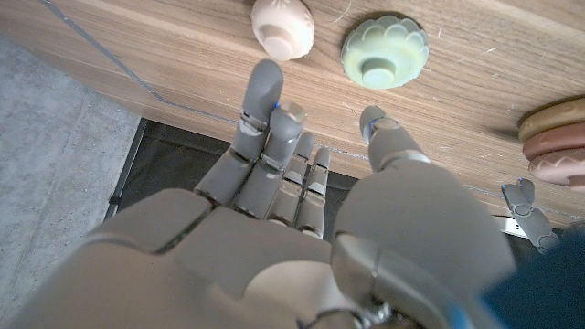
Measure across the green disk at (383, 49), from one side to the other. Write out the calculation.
Real span ≈ 5.0 cm
Edges: (378, 18), (391, 87)
Span in pixels = √((391 − 378)² + (87 − 18)²) = 70 px
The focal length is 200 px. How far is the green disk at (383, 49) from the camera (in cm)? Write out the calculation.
Depth = focal length × real span / span in pixels = 200 × 5.0 / 70 = 14.3 cm
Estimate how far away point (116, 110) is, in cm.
60.8
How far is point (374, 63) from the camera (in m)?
0.16
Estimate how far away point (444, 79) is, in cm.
18.3
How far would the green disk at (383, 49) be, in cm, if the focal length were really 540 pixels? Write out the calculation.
Depth = focal length × real span / span in pixels = 540 × 5.0 / 70 = 38.6 cm
